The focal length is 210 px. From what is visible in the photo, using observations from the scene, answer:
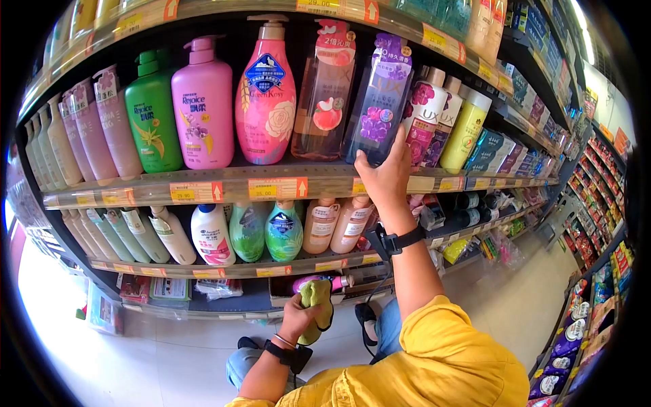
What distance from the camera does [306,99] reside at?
0.30m

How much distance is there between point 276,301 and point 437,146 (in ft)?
2.05

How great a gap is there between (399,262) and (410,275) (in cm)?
3.1

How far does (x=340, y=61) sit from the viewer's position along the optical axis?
25.0 centimetres

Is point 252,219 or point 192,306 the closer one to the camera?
point 252,219

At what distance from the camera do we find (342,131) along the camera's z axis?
1.170 feet

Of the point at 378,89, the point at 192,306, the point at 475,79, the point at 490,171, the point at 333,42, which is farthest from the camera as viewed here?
the point at 192,306

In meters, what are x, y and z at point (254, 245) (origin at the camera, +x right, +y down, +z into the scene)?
(-0.169, 0.122, 0.469)

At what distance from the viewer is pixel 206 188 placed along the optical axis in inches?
11.20

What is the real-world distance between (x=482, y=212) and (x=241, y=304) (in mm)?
1136

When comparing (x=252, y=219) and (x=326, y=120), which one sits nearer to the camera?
(x=326, y=120)

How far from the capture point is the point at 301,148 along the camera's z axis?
359 millimetres

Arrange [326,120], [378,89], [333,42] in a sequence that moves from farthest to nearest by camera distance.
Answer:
[326,120] > [378,89] > [333,42]

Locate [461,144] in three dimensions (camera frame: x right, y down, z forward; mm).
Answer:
(311, -114, 389)

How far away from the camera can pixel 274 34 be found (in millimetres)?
207

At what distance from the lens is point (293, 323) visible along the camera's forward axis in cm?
35.3

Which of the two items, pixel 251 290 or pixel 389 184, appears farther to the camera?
pixel 251 290

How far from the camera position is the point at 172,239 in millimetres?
354

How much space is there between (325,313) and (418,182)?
352 millimetres

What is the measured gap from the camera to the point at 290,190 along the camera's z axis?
12.90 inches

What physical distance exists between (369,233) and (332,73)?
276 mm

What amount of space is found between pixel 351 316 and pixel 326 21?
1.02 meters

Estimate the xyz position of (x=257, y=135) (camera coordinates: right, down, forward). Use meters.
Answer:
(-0.097, -0.087, 0.284)
